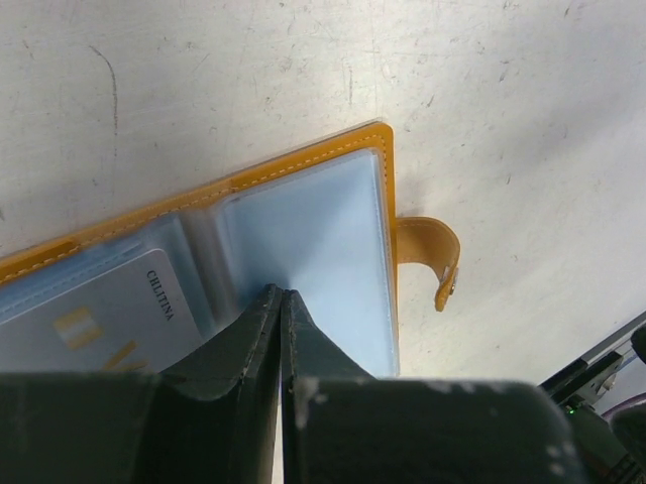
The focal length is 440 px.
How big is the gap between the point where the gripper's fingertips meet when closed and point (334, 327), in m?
0.034

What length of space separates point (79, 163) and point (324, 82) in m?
0.070

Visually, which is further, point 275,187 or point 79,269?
point 275,187

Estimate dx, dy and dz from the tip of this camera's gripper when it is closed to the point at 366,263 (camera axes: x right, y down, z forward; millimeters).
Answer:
(31, -10, 21)

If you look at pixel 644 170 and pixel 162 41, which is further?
pixel 644 170

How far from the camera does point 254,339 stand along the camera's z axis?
94 mm

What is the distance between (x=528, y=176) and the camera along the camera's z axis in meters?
0.214

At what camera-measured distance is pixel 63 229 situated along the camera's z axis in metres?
0.105

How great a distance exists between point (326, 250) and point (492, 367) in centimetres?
20.3

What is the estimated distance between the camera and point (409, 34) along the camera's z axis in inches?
5.40

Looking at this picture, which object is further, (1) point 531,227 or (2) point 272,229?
(1) point 531,227

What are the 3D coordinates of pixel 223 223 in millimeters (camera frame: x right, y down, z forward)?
(-29, -5, 127)

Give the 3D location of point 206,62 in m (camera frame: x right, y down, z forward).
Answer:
(-0.029, -0.044, 0.106)

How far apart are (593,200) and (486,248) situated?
0.092m

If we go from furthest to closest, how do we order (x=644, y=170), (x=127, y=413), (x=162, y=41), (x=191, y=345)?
(x=644, y=170)
(x=191, y=345)
(x=162, y=41)
(x=127, y=413)

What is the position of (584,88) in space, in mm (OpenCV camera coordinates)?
(119, -70, 205)

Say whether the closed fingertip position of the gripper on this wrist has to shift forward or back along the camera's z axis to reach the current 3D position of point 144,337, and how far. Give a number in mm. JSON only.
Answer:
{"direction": "back", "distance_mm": 28}

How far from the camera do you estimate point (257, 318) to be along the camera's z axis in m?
0.109

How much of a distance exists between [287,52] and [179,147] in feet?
0.127

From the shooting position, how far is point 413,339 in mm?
226

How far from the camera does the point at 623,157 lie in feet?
0.854

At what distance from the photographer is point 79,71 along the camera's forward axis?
0.092m

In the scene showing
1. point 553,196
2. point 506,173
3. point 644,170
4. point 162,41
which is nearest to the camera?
point 162,41

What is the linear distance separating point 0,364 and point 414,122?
143 millimetres

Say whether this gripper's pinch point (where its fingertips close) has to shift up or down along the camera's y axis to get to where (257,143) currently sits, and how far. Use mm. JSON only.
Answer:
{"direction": "up", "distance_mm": 47}

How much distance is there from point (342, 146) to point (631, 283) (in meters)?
0.357

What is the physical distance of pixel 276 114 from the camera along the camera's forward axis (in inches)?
4.87
